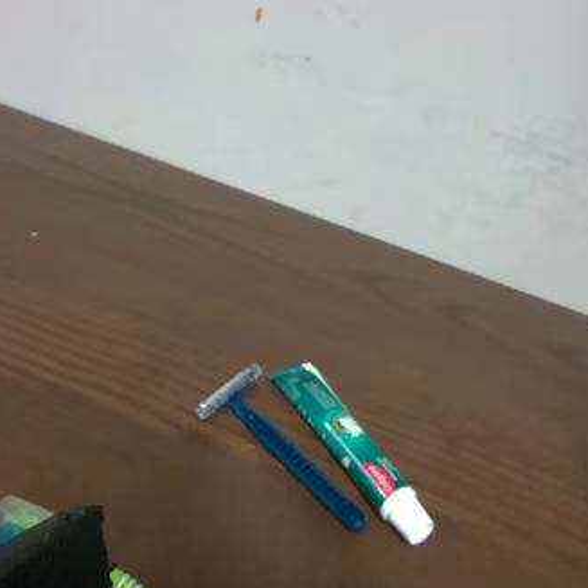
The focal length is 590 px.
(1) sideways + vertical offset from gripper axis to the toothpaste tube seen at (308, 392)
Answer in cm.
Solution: 4.2 cm to the left, then 12.4 cm down
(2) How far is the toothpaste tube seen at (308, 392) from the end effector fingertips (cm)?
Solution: roughly 26.8 cm
